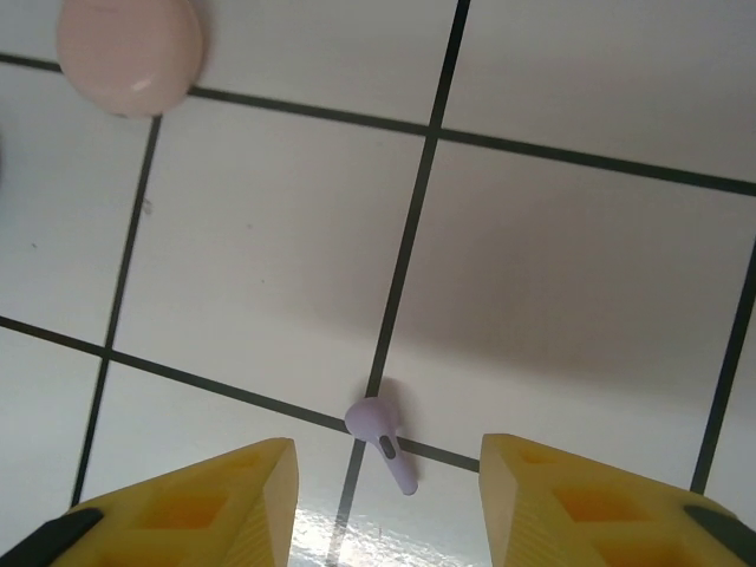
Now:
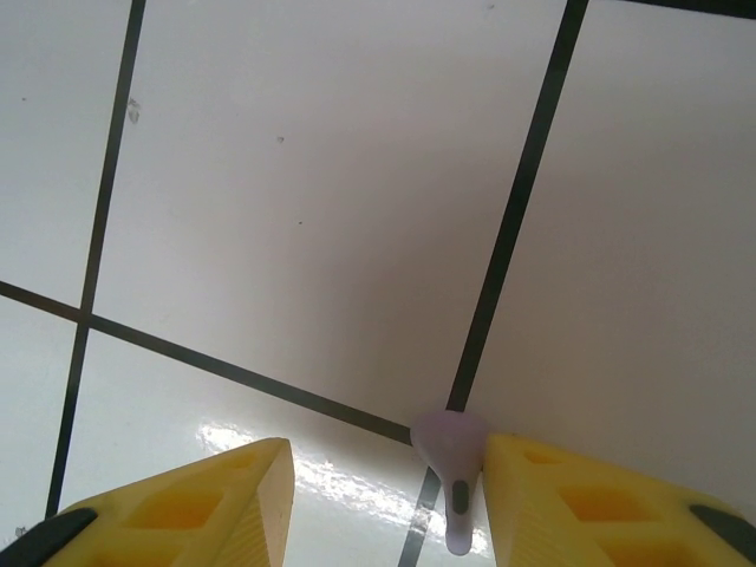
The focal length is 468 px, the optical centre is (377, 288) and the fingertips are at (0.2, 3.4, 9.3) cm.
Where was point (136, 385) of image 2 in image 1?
[146, 403]
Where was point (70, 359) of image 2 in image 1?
[94, 385]
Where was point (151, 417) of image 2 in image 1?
[157, 427]
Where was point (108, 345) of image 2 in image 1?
[125, 373]
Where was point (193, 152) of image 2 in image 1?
[190, 235]
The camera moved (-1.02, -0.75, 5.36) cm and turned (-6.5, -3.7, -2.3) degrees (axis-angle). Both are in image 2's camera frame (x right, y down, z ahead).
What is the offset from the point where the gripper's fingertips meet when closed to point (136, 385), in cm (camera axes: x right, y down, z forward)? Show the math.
Same point in image 1: (146, 403)
Lens distortion: small
Without the rotation = (146, 403) rotated by (6.5, 3.7, 2.3) degrees = (183, 337)
Disparity in y = 337 - 385 = -48 px
Pixels from centre = 337 - 288 = 49 px
Depth = (focal length * move down - pixels from centre * move ahead) / disparity = (468 * (-0.75) - 49 * 5.36) / (-48) = (-351 - 262.64) / (-48) = -613.64 / (-48) = 12.8 cm
Right of the camera = (x - centre x) * depth / focal length = (136 - 377) * 12.8 / 468 = -6.6 cm
Down from the camera = (y - centre y) * depth / focal length = (385 - 288) * 12.8 / 468 = 2.7 cm
From the fingertips = (right, down, depth) - fingertips = (-6.6, 2.7, 12.8) - (0.2, 3.4, 9.3) = (-6.8, -0.7, 3.5) cm
Between the fingers? no
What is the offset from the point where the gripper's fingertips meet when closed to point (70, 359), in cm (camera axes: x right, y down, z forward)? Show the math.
Same point in image 1: (94, 385)
Lens distortion: small
Without the rotation = (94, 385) rotated by (6.5, 3.7, 2.3) degrees = (135, 318)
Disparity in x = 135 - 70 = 65 px
Pixels from centre = 135 - 377 = -242 px
Depth = (focal length * move right - pixels from centre * move ahead) / disparity = (468 * (-1.02) - (-242) * 5.36) / 65 = (-477.36 - (-1297.12)) / 65 = 819.76 / 65 = 12.6 cm
Right of the camera = (x - centre x) * depth / focal length = (70 - 377) * 12.6 / 468 = -8.3 cm
Down from the camera = (y - centre y) * depth / focal length = (359 - 288) * 12.6 / 468 = 1.9 cm
From the fingertips = (right, down, depth) - fingertips = (-8.3, 1.9, 12.6) - (0.2, 3.4, 9.3) = (-8.5, -1.5, 3.3) cm
Between the fingers? no
